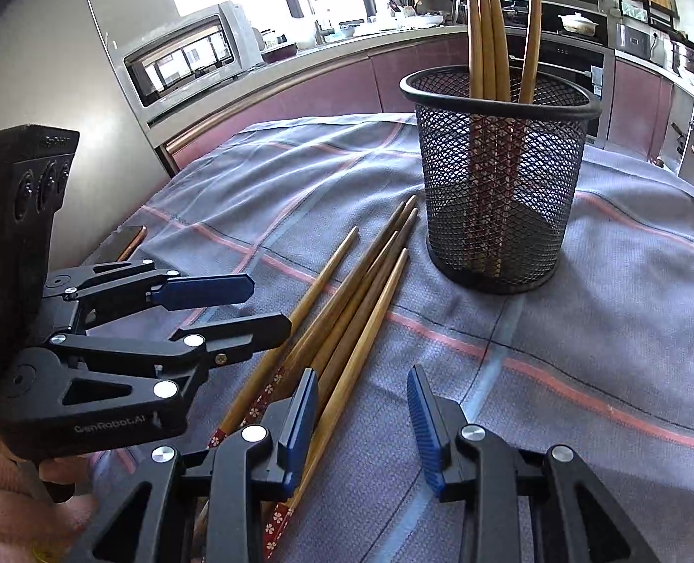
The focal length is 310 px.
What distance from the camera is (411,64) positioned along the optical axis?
1.015 meters

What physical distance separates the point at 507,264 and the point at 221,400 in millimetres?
159

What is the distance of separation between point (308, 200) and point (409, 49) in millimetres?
1180

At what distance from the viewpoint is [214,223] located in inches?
10.05

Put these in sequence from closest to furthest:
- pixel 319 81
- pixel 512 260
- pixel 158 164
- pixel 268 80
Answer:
pixel 512 260, pixel 158 164, pixel 268 80, pixel 319 81

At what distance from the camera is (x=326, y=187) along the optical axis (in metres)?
0.242

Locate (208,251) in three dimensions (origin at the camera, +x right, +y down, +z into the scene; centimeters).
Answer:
(-11.4, -2.6, 23.3)

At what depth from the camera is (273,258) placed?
20.3cm

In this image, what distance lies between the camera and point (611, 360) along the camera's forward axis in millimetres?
99

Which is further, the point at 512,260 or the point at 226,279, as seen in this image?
the point at 226,279

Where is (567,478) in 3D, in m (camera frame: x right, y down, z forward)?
(0.054, 0.047, 0.048)

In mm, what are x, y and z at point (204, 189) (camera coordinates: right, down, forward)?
(-167, -110, 320)

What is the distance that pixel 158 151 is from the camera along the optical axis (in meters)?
0.493

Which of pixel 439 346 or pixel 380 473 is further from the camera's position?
pixel 439 346

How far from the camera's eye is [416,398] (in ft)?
0.322

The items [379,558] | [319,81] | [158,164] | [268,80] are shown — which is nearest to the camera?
[379,558]

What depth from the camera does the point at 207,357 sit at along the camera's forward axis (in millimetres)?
106

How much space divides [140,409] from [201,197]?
29.5cm

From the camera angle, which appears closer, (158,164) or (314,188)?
(314,188)

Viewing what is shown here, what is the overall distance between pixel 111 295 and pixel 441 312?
6.68 inches

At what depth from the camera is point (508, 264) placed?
0.131 meters

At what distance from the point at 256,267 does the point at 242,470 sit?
155mm

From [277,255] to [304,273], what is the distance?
0.100 ft
